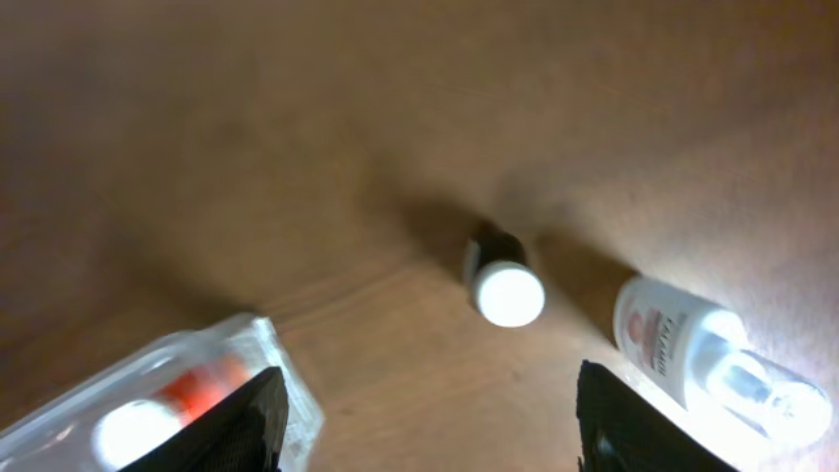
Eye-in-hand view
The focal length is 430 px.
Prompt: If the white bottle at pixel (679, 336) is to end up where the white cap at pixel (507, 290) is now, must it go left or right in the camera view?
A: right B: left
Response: B

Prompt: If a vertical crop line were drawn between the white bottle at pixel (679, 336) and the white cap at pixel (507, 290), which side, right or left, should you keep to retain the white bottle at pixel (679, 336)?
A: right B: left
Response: A

